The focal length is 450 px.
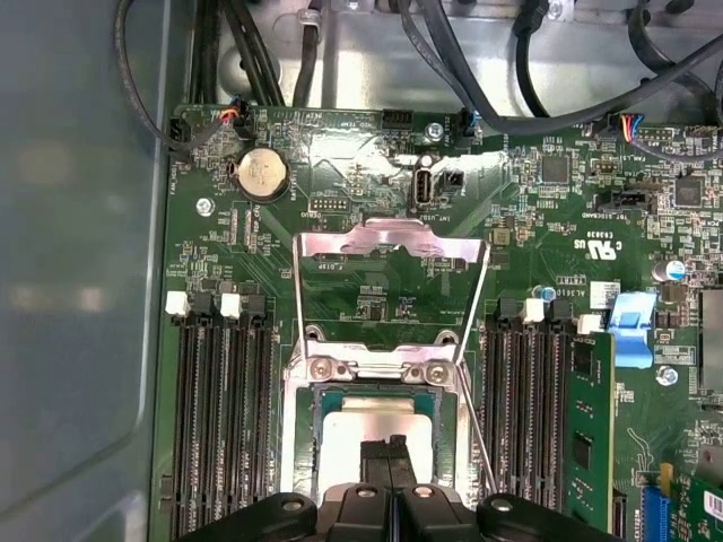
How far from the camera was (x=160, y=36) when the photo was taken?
177 mm

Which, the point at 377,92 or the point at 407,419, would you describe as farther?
the point at 377,92

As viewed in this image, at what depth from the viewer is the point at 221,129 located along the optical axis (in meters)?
0.188

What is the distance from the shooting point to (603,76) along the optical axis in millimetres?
205

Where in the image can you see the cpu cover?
(390,241)

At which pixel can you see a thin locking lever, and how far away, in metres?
(473,418), 0.179 metres

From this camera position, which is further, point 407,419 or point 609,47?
point 609,47

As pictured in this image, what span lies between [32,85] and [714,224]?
24.8cm

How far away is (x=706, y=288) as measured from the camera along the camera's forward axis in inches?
7.37

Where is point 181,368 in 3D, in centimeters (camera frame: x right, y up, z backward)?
(-7.1, -3.7, -17.9)

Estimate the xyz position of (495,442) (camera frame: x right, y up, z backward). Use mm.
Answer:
(55, -67, -180)

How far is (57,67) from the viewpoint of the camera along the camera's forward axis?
121 mm

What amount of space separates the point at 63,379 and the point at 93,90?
88mm

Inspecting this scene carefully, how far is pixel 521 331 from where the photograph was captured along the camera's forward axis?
17.9 centimetres

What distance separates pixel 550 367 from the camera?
180mm

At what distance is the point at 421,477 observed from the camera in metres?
0.172

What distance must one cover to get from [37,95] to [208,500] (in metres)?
0.152

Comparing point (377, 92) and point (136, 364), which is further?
point (377, 92)
